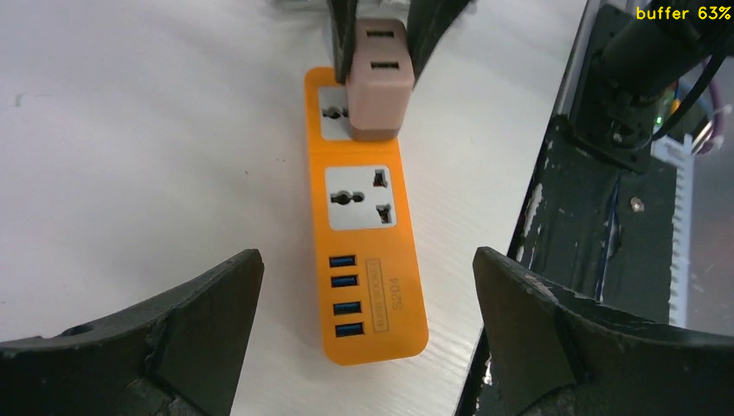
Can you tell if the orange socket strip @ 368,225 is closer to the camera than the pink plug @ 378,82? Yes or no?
No.

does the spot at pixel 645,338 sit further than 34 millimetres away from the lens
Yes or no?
Yes.

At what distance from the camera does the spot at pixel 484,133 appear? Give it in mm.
Around 287 millimetres.

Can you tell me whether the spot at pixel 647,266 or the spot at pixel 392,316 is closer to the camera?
The spot at pixel 392,316.

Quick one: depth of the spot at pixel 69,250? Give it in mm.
Around 192 millimetres.

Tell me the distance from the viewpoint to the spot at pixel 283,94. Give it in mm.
Around 260 millimetres.

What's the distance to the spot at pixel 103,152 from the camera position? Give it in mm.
Around 217 millimetres.

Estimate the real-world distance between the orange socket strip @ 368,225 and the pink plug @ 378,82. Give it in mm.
Around 68 millimetres.

